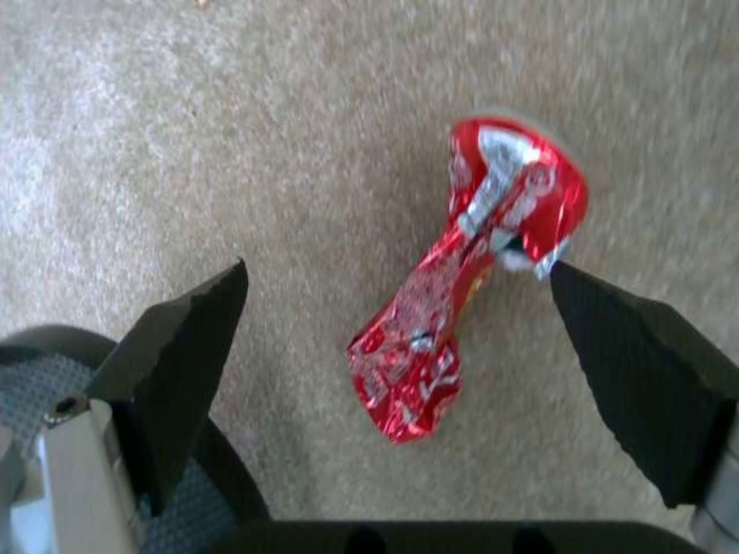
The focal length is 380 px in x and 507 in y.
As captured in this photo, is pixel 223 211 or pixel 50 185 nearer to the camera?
pixel 223 211

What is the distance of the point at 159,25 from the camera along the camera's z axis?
0.243 m

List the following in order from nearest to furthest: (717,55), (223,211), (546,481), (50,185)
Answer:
(717,55) → (546,481) → (223,211) → (50,185)

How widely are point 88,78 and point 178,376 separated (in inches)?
11.17

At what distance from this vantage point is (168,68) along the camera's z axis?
0.244 m

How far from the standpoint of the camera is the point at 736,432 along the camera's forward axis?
2.61 inches

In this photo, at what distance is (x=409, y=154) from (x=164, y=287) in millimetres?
193

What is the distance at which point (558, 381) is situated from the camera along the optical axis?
0.572 feet

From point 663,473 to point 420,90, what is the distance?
150mm

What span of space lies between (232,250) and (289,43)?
0.101 m

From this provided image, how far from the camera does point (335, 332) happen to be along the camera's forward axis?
217 mm

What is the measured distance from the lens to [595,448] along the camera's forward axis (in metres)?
0.171

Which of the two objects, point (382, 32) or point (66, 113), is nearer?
point (382, 32)

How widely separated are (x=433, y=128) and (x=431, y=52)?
2.7cm

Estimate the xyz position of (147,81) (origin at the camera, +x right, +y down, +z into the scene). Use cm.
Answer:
(-15.1, -10.0, 25.3)

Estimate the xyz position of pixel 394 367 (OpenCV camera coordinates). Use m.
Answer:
(0.012, 0.032, 0.174)

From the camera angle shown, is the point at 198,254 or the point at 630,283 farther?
the point at 198,254

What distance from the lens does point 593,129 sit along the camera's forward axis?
0.518 ft

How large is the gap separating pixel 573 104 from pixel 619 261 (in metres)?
0.055

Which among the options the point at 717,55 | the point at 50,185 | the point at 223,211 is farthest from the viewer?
the point at 50,185

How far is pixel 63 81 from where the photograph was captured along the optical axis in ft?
0.942

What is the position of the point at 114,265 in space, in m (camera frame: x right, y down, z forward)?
(-0.198, -0.007, 0.287)

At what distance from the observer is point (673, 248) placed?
0.498ft
